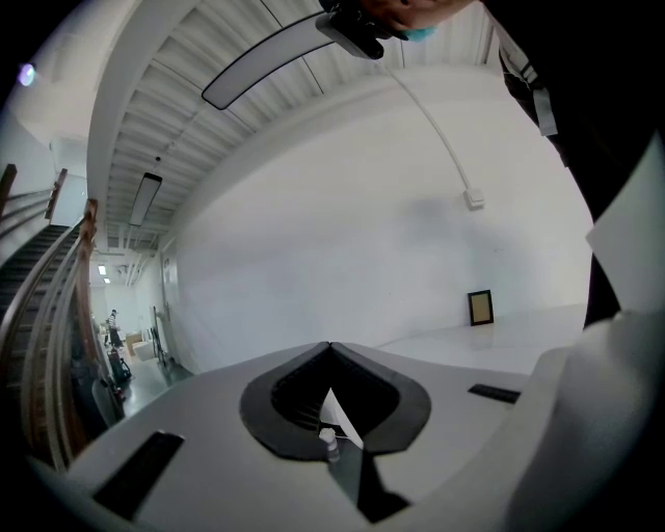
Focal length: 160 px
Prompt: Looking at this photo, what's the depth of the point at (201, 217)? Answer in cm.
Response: About 139.4 cm from the camera.

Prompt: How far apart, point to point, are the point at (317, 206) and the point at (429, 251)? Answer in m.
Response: ~0.637 m

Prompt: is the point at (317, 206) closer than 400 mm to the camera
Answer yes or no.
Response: no

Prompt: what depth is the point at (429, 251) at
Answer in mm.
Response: Approximately 651 mm.

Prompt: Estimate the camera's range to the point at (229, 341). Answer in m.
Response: Around 1.184 m.

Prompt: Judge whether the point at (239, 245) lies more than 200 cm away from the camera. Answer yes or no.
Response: no

